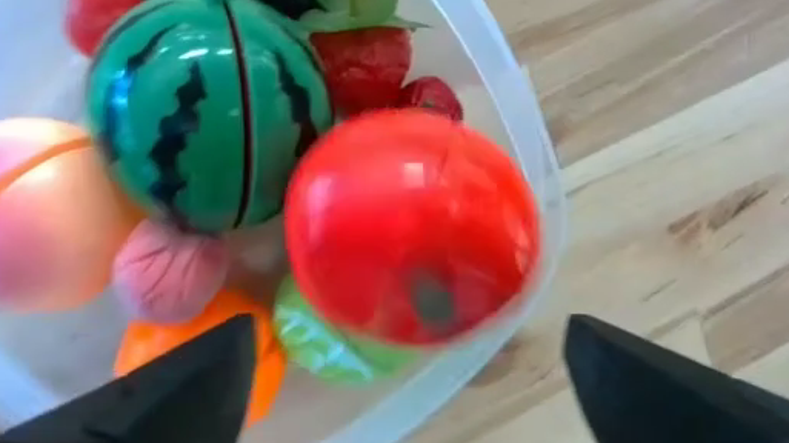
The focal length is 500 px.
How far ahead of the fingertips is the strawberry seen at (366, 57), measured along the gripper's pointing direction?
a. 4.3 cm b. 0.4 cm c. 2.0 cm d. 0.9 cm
a
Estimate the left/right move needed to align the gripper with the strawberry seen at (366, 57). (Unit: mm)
left by 13 mm
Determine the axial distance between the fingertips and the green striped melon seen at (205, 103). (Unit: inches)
0.5 in
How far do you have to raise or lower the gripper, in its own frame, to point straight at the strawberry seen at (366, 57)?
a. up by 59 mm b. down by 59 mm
a
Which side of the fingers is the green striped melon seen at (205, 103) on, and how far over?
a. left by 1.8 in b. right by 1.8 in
a
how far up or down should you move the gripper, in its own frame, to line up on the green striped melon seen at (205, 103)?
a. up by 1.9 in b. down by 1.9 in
a
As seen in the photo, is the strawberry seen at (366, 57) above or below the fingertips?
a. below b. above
b
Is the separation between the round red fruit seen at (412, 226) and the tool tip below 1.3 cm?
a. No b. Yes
a
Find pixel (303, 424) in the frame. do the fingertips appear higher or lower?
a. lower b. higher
b
